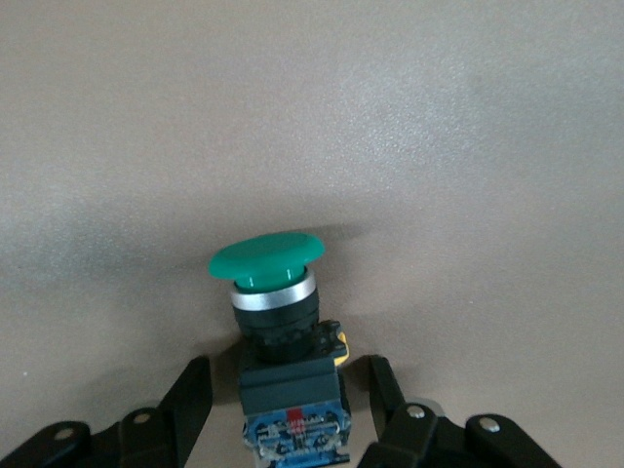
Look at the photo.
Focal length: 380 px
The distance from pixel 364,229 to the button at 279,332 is 5 centimetres.
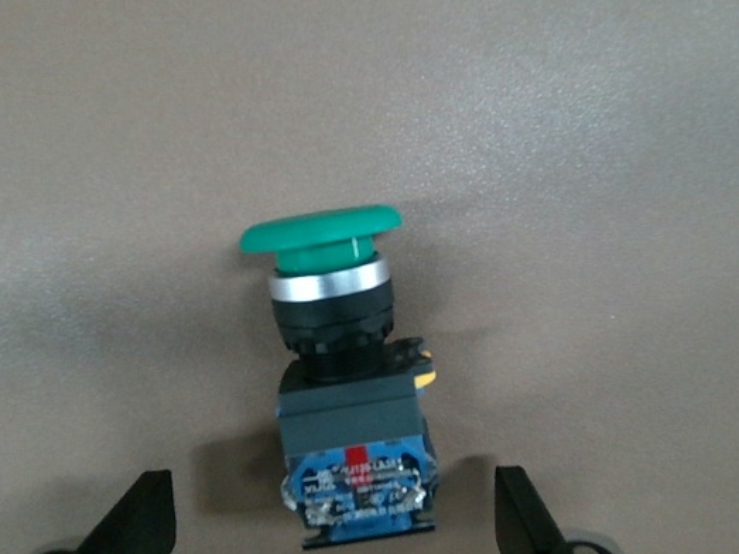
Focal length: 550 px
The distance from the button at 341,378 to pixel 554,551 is 6 centimetres.
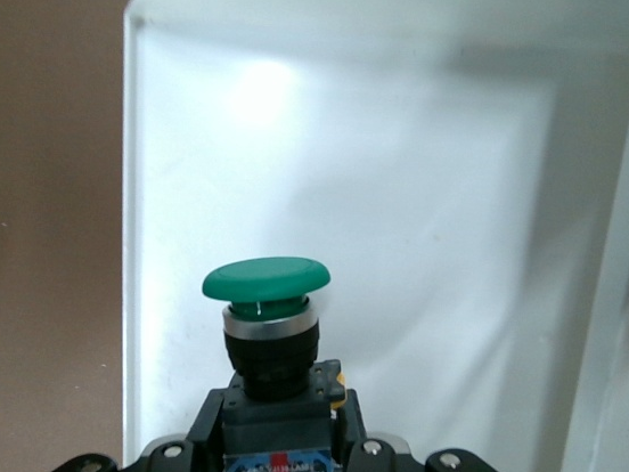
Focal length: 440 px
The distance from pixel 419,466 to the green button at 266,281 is 6 centimetres.
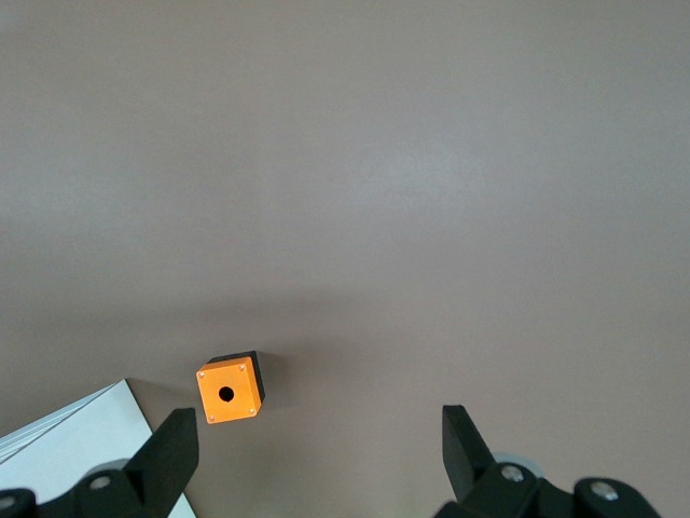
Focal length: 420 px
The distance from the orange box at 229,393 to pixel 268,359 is 8 centimetres.
